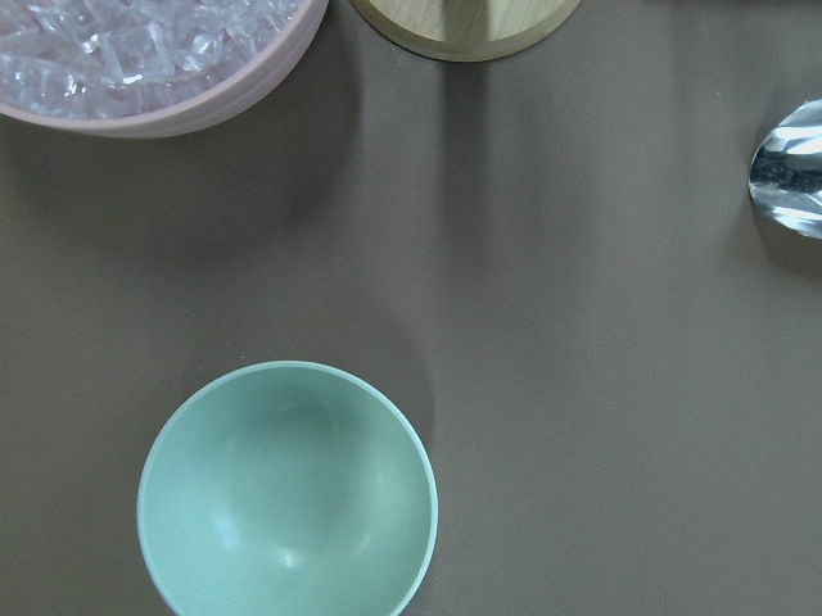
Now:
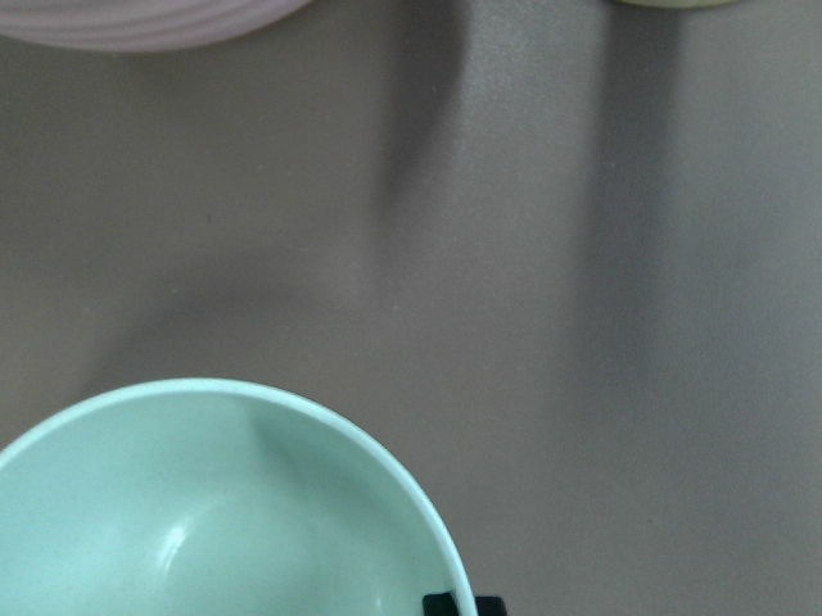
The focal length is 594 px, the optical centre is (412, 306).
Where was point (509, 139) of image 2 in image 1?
[393, 150]
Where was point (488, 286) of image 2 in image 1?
[392, 238]
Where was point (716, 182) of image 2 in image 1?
[516, 161]
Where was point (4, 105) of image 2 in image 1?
[91, 167]
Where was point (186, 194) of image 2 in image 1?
[208, 206]
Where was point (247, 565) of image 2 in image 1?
[273, 413]
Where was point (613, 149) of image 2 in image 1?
[454, 149]
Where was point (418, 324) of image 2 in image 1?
[353, 265]
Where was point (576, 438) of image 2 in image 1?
[452, 318]
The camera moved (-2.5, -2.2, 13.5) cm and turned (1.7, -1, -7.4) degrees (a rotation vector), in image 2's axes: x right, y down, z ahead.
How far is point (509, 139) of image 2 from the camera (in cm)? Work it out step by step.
Same point in image 1: (393, 150)
Lens distortion: small
Corrected for the turn = (393, 150) rotated by (-1.7, 1, 7.4) degrees = (422, 168)
Shift in x = 422 - 509 = -87 px
Pixels from centre = 422 - 412 = 10 px
Depth = (focal length * move right - pixels from centre * move ahead) / shift = (594 * (-2.5) - 10 * 13.5) / (-87) = (-1485 - 135) / (-87) = -1620 / (-87) = 18.6 cm
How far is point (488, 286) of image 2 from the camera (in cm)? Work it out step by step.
Same point in image 1: (392, 238)
Lens distortion: small
Corrected for the turn = (392, 238) rotated by (-1.7, 1, 7.4) degrees = (410, 254)
Shift in x = 410 - 488 = -78 px
Pixels from centre = 410 - 412 = -2 px
Depth = (focal length * move right - pixels from centre * move ahead) / shift = (594 * (-2.5) - (-2) * 13.5) / (-78) = (-1485 - (-27)) / (-78) = -1458 / (-78) = 18.7 cm
